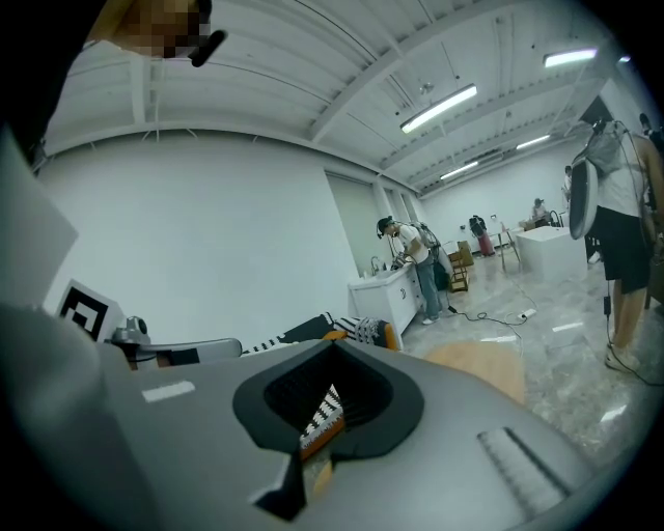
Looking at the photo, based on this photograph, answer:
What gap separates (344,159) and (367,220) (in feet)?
3.61

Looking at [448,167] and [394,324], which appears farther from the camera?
[448,167]

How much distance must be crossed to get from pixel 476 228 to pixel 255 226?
460.6 centimetres

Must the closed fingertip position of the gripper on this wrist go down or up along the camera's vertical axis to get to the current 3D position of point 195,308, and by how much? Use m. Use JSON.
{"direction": "down", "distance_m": 0.244}

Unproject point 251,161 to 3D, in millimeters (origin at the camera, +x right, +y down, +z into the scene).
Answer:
(-807, -1008, 1284)

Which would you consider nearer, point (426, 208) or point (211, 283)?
point (211, 283)

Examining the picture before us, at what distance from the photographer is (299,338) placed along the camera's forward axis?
3.841 feet

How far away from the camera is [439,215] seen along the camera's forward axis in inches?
154.10

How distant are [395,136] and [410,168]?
1382 mm

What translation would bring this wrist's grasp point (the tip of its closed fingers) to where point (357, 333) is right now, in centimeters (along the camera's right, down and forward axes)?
(19.3, 49.5, 105.6)

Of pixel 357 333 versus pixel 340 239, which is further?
pixel 340 239

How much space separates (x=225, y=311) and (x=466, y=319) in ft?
7.51

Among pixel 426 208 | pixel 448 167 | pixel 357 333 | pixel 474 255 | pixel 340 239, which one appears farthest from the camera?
pixel 426 208

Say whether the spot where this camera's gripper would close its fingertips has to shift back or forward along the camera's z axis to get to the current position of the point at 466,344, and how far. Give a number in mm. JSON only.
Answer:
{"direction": "forward", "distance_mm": 517}

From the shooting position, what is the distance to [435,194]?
151.83 inches

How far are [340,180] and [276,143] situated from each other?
1154 mm

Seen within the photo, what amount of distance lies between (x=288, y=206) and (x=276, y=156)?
0.66 m

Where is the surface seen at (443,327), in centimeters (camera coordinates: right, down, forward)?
(122.0, 70.9, 146.8)

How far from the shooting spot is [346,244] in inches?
73.35

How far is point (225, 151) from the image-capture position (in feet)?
3.67

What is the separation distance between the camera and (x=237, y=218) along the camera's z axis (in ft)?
3.69

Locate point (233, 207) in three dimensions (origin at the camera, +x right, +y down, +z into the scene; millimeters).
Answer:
(-814, -455, 1120)

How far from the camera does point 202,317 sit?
0.83 m

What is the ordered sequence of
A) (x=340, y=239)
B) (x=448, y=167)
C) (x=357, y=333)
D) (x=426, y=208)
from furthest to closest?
(x=426, y=208) > (x=448, y=167) > (x=340, y=239) > (x=357, y=333)

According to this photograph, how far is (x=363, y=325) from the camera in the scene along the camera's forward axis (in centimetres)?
114.6

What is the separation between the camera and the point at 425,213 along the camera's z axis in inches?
164.17

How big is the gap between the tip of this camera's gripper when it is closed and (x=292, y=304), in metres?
1.25
